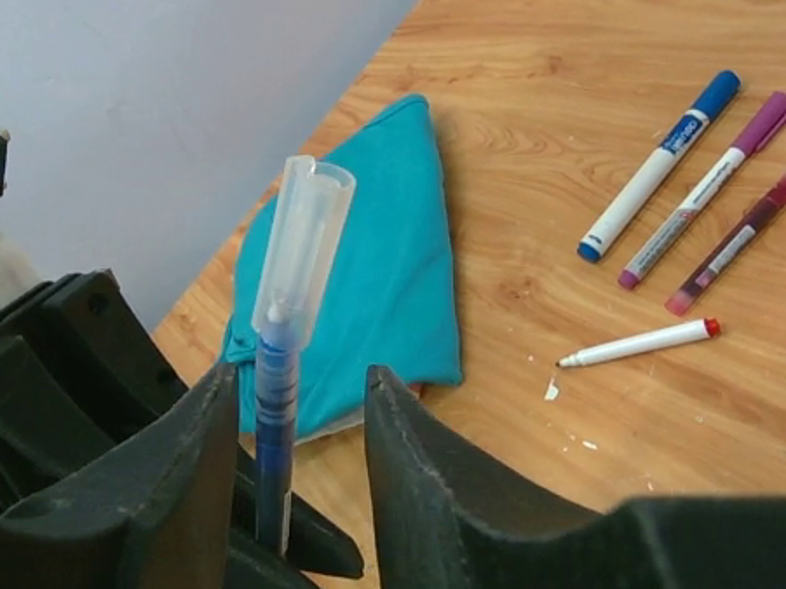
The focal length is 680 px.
Is the fingertip distance to the white pen near (701,328) shorter than 60 cm?
A: No
B: Yes
Answer: B: Yes
does the gripper's pointing line pass within 3 cm of the blue pen near (318,189)
A: Yes
B: No
Answer: B: No
How far ahead of your fingertips is the blue pen near (318,189), counting only the way the gripper faces?
A: 1.3 cm
B: 2.4 cm
Answer: A: 1.3 cm
